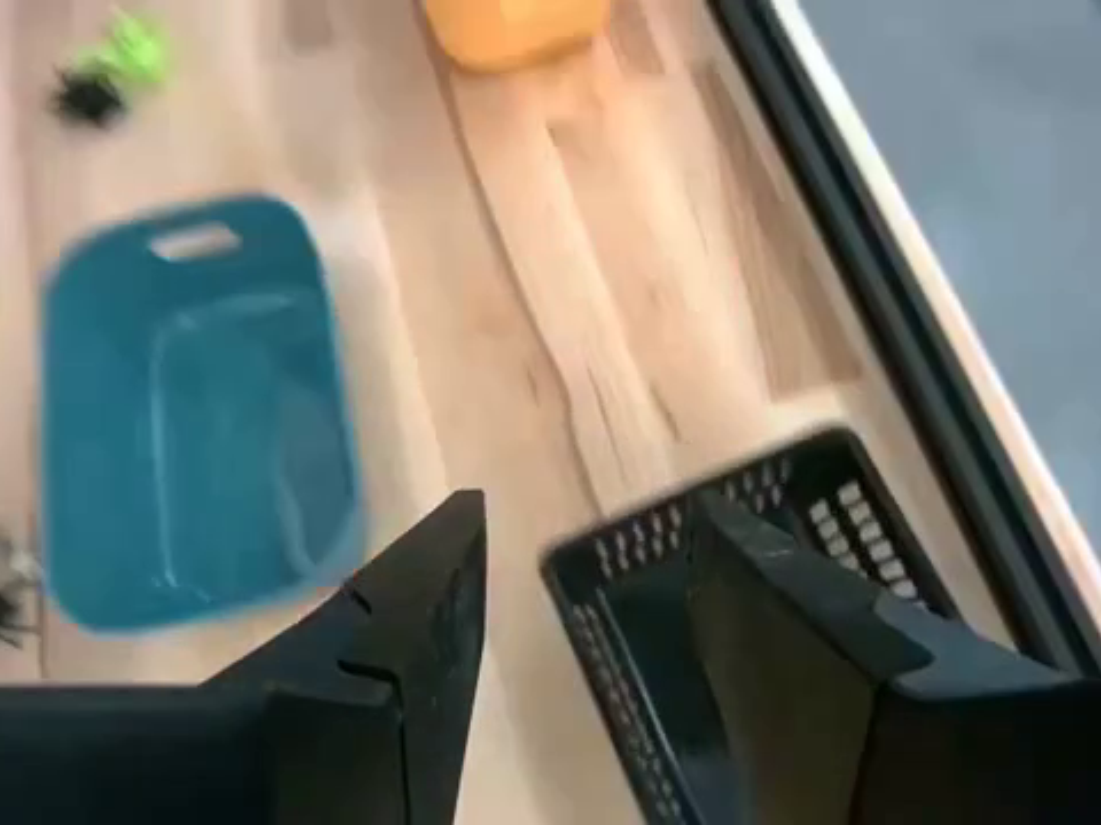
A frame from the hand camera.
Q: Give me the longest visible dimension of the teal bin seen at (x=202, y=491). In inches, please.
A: That's around 6.1 in.
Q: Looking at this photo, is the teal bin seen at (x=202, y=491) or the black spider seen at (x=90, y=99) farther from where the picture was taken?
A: the black spider
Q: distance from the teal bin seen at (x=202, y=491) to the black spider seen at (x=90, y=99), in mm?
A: The distance is about 224 mm.
